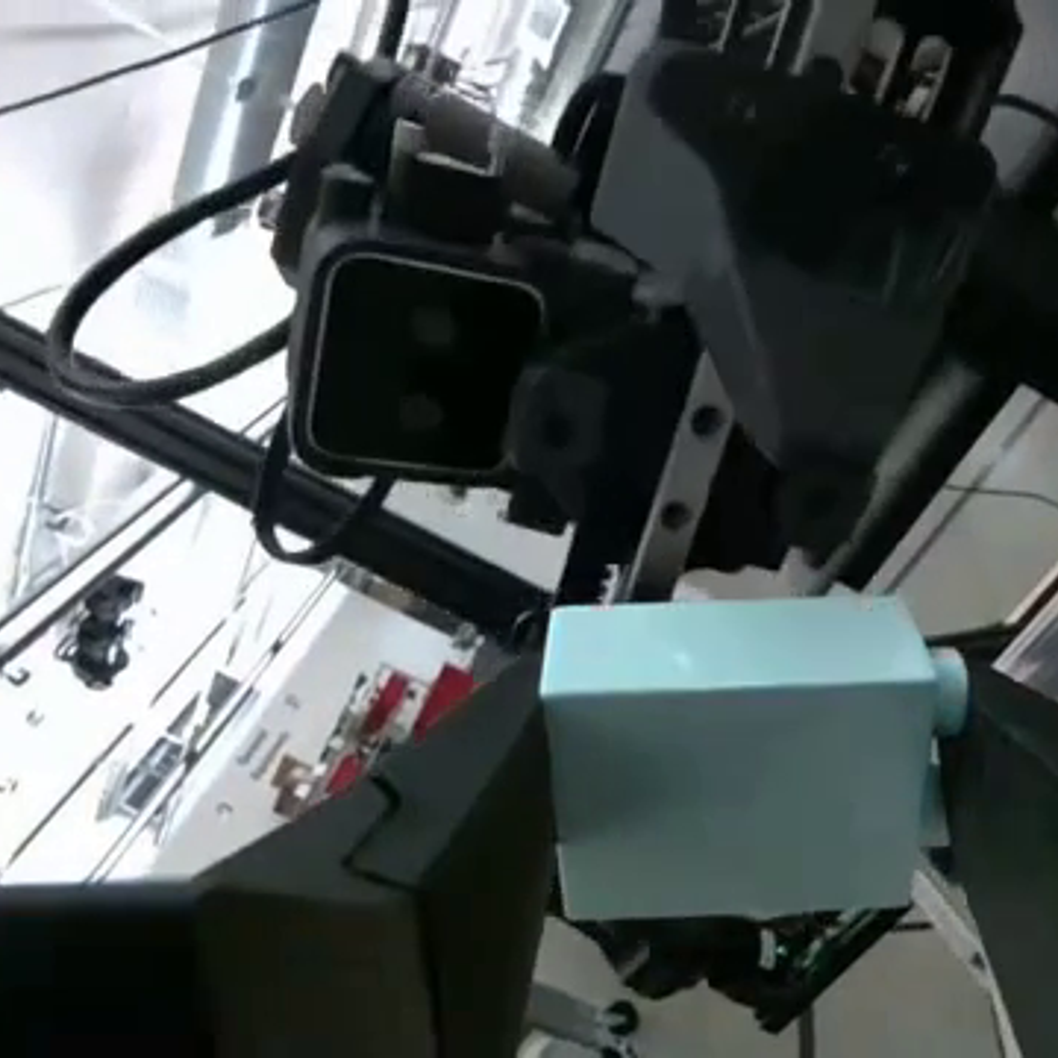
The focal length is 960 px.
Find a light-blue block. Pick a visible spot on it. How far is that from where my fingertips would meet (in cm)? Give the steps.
Where the fingertips would meet: pixel (754, 696), depth ~ 10.9 cm
Light-blue block: pixel (742, 715), depth ~ 9.4 cm
Forward = object depth - fingertip depth = 9.4 - 10.9 = -1.5 cm
Right of the fingertips ~ -0.3 cm
Down from the fingertips ~ -0.1 cm
Distance = sqrt(forward**2 + right**2 + down**2) = sqrt((-1.5)**2 + (-0.3)**2 + (-0.1)**2) = 1.5 cm
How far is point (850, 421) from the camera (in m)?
0.11
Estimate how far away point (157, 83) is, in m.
3.21
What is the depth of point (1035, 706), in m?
0.09
